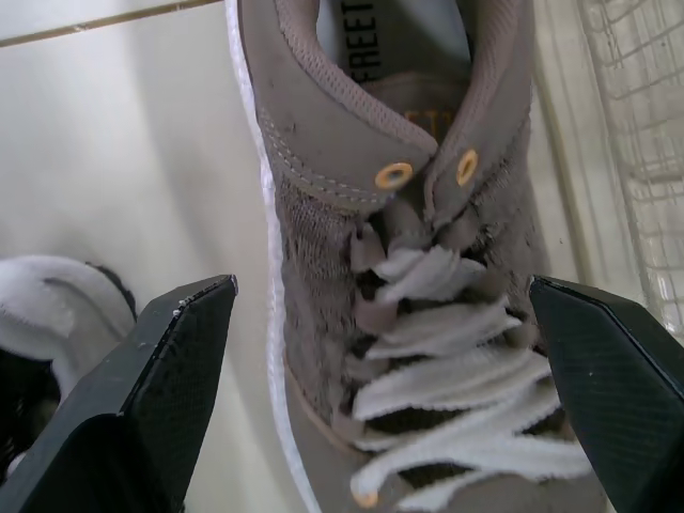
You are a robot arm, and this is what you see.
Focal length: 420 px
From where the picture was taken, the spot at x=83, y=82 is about 15.6 cm away.
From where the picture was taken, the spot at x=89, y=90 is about 15.6 cm away.
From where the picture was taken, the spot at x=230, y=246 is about 15.8 cm away.
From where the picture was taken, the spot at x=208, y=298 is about 8.2 cm away.
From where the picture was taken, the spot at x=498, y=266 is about 10.9 cm away.
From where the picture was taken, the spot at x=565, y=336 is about 8.5 cm away.
